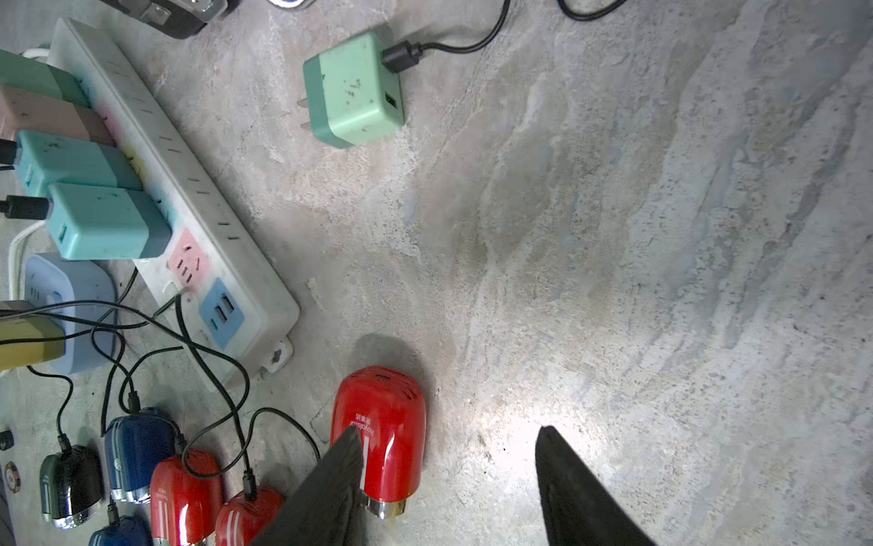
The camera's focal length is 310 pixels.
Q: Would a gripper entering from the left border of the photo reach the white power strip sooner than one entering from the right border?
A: yes
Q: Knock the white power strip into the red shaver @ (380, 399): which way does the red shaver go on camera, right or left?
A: right
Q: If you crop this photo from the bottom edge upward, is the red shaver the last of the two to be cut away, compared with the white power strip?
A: no
